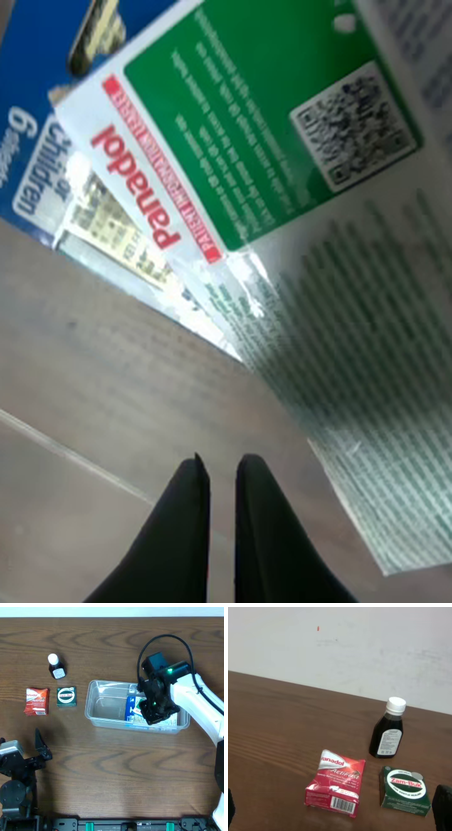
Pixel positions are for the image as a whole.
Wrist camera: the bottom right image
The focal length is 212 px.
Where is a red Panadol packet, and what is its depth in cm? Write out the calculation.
Location: (335, 783)
Edges: (328, 809), (342, 756)
Size in pixels = sqrt((342 - 328)^2 + (809 - 756)^2) = 55 px
Real size ≈ 7.8 cm
Depth = focal length * real size / size in pixels = 212 * 7.8 / 55 = 30.1 cm
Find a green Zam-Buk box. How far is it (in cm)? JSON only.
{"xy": [405, 790], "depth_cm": 29.2}
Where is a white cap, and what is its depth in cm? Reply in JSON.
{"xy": [396, 705], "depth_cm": 33.3}
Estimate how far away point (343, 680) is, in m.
0.61
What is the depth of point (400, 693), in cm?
58.5
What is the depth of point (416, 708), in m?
0.59
